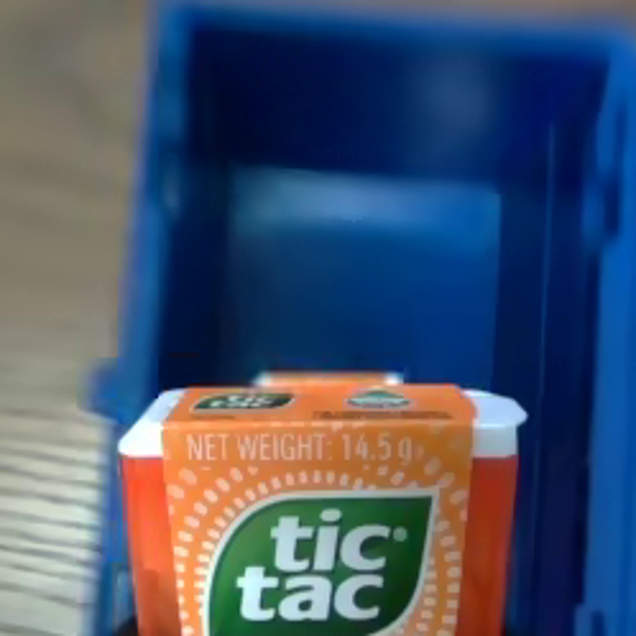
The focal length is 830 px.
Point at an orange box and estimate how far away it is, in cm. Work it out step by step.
Position in the image: (318, 494)
Edges: (136, 604), (501, 604)
Span in the image = 501 - 136 = 365 px
Physical span ~ 3.3 cm
Distance from the camera = focal length * physical span / span in the image = 830 * 3.3 / 365 = 7.5 cm
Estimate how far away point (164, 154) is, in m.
0.165
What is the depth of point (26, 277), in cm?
24.5
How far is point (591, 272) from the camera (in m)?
0.167
